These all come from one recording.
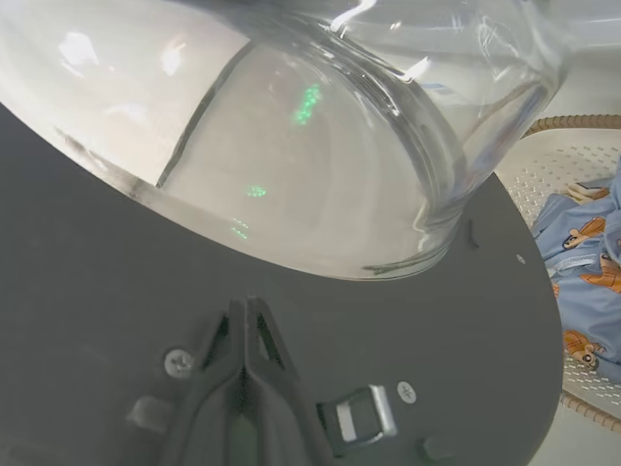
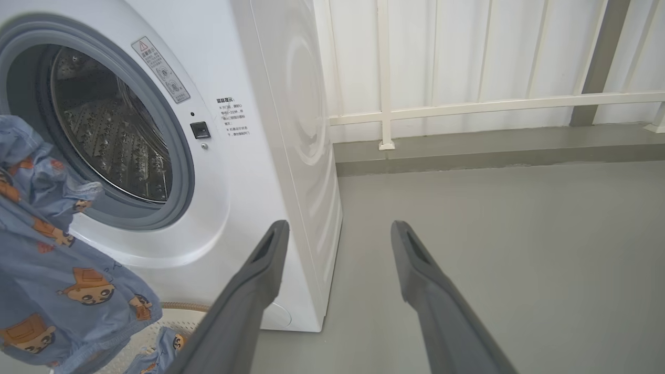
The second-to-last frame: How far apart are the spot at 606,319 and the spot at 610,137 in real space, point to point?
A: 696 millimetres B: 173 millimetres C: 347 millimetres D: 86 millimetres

B: 173 millimetres

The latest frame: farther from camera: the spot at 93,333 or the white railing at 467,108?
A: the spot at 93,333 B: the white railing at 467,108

B: the white railing at 467,108

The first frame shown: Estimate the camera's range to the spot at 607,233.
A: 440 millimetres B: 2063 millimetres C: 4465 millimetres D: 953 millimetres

A: 440 millimetres

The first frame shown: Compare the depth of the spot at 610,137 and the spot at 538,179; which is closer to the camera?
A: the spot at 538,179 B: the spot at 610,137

B: the spot at 610,137

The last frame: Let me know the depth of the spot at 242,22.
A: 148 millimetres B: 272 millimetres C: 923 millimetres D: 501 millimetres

B: 272 millimetres

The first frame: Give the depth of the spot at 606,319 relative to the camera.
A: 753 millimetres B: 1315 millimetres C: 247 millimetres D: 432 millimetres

D: 432 millimetres

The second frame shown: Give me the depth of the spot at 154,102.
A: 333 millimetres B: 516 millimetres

A: 333 millimetres

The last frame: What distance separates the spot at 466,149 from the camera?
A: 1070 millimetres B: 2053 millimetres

A: 1070 millimetres

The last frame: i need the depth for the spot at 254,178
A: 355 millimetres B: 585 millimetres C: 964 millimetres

A: 355 millimetres

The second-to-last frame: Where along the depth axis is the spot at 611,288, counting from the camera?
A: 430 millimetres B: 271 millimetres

A: 430 millimetres

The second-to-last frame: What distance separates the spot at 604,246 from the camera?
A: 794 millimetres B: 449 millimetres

B: 449 millimetres

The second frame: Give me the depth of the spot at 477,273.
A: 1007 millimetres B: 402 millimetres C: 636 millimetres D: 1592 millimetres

C: 636 millimetres

